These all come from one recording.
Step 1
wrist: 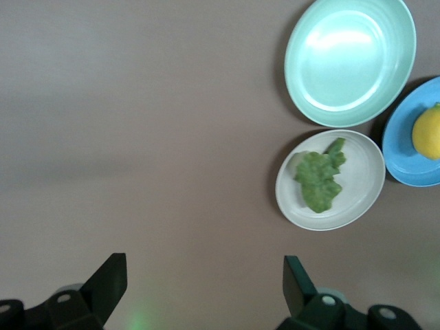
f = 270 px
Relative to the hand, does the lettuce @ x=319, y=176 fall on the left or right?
Relative to the end effector, the lettuce @ x=319, y=176 falls on the right.
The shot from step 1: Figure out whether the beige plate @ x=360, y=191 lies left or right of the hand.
To center on the beige plate @ x=360, y=191, the arm must translate right.
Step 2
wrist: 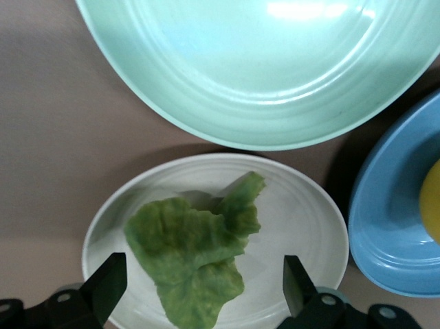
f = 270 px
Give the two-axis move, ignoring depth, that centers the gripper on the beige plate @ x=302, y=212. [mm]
Lining up the fingers on the beige plate @ x=302, y=212 means moving them 72 mm to the right and 24 mm up.
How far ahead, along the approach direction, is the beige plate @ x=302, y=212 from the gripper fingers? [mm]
To be level with the beige plate @ x=302, y=212, the gripper must still advance 42 mm.
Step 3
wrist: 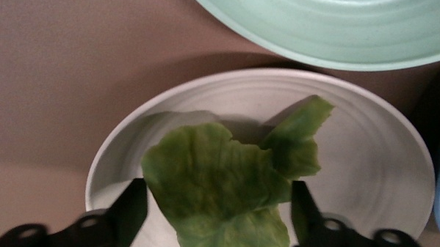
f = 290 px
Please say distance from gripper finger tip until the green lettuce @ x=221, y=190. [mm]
The gap between the jaw tips and the green lettuce @ x=221, y=190 is about 32 mm.
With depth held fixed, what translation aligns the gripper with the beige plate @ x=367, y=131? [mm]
The lateral and vertical move bringing the gripper in line with the beige plate @ x=367, y=131 is 82 mm to the right and 40 mm up.
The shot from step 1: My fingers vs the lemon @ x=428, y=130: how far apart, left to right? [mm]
The side-to-side move that centers the gripper on the lemon @ x=428, y=130 is 337 mm to the right.
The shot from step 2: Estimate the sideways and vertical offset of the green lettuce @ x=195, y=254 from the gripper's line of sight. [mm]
Depth aside, aligning with the green lettuce @ x=195, y=254 needs a move of 7 mm to the left and 4 mm up.
